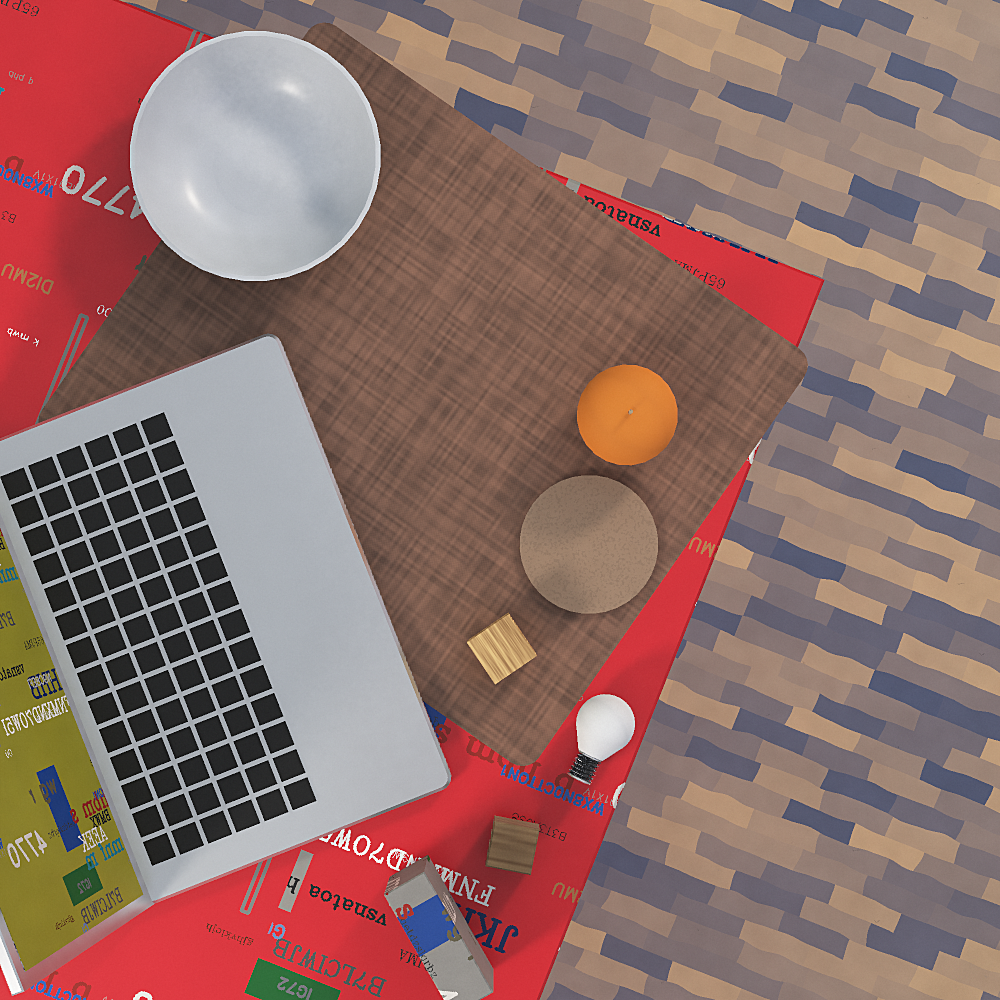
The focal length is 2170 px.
**I'd like the distance from the camera to the cube seen at column 501, row 648.
(A) 0.74 m (B) 2.45 m (C) 1.35 m**
(C) 1.35 m

**what is distance of the surface at column 598, row 862 to the camera
(A) 3.40 m (B) 2.23 m**
(B) 2.23 m

**How far into the scene is the bowl seen at column 255, row 156, counting from the camera?
(A) 1.38 m (B) 0.71 m**
(A) 1.38 m

